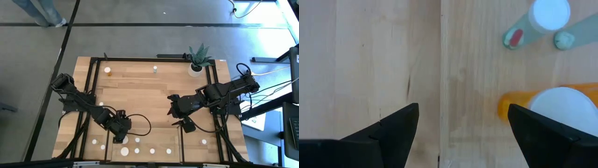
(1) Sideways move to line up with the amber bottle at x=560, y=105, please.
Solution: right by 6 cm
